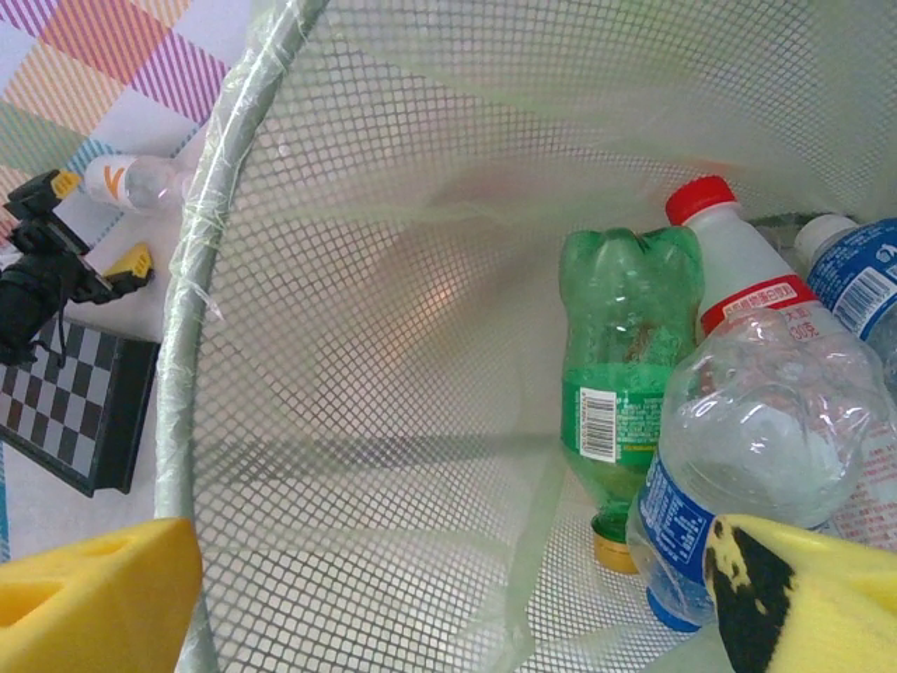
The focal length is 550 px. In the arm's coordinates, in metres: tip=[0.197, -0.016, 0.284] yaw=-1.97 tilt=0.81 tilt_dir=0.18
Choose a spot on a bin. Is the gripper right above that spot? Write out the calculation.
Bin: pixel (421, 351)
Going straight down, the gripper lands at: (635, 488)
Error right in the image ≈ -0.061 m
Error up in the image ≈ 0.052 m
Image right, in the arm's axes = (cos(yaw), sin(yaw)) = (cos(-1.97), sin(-1.97)) = (-0.389, -0.921)
Image up, in the arm's axes = (-sin(yaw), cos(yaw)) = (0.921, -0.389)
Move = error right · image right + error up · image up = -0.061 · (-0.389, -0.921) + 0.052 · (0.921, -0.389) = (0.072, 0.036) m
New position = tip + move = (0.197, -0.016) + (0.072, 0.036) = (0.269, 0.020) m
Distance to move = √(0.072² + 0.036²) = 0.080 m
Lined up (within 0.02 m)? 0.080 ≥ 0.02, so no
